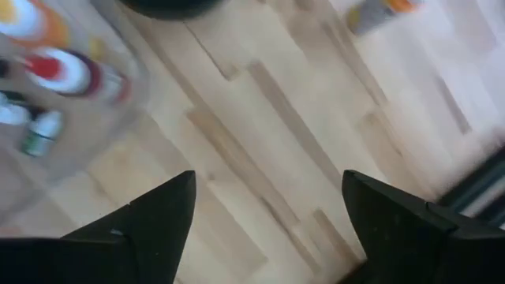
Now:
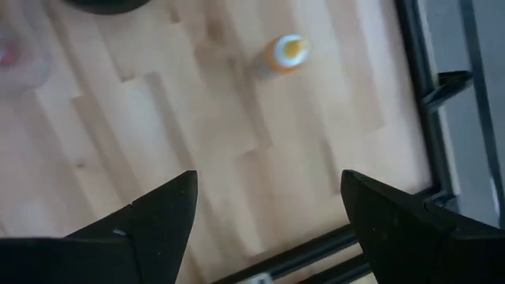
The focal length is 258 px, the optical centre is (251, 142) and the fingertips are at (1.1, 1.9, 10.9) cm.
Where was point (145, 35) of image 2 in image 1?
[237, 25]
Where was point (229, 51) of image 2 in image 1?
[321, 17]
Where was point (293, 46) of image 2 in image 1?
out of view
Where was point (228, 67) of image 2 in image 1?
[324, 34]
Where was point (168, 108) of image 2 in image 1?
[279, 93]
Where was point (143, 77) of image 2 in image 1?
[246, 70]
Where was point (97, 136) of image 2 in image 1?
[220, 143]
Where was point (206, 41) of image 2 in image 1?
[297, 13]
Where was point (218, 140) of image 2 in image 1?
[333, 112]
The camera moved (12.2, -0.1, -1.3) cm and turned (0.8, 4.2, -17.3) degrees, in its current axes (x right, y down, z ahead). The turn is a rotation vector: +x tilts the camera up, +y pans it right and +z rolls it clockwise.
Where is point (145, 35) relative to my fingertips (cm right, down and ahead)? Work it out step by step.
Match in image 1: (237, 25)
Lens distortion: small
Corrected for the turn = (237, 25) rotated by (-0.8, -4.2, 17.3) degrees = (253, 27)
Parallax in x = 253 - 145 = 108 px
Pixels from centre = 253 - 251 = 2 px
Depth = (focal length * move right - pixels from centre * move ahead) / parallax = (258 * 12.2 - 2 * (-1.3)) / 108 = (3147.6 - (-2.6)) / 108 = 3150.2 / 108 = 29.2 cm
Right of the camera ≈ -12.1 cm
Down from the camera ≈ -12.3 cm
From the fingertips = (right, down, depth) - fingertips = (-12.1, -12.3, 29.2) - (1.1, 1.9, 10.9) = (-13.2, -14.2, 18.3) cm
Between the fingers? no
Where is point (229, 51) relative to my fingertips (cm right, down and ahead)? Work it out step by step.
Match in image 1: (321, 17)
Lens distortion: small
Corrected for the turn = (321, 17) rotated by (-0.8, -4.2, 17.3) degrees = (333, 47)
Parallax in x = 333 - 229 = 104 px
Pixels from centre = 333 - 251 = 82 px
Depth = (focal length * move right - pixels from centre * move ahead) / parallax = (258 * 12.2 - 82 * (-1.3)) / 104 = (3147.6 - (-106.6)) / 104 = 3254.2 / 104 = 31.3 cm
Right of the camera = (x - centre x) * depth / focal length = (229 - 251) * 31.3 / 258 = -2.7 cm
Down from the camera = (y - centre y) * depth / focal length = (51 - 142) * 31.3 / 258 = -11.0 cm
From the fingertips = (right, down, depth) - fingertips = (-2.7, -11.0, 31.3) - (1.1, 1.9, 10.9) = (-3.8, -12.9, 20.4) cm
Between the fingers? no
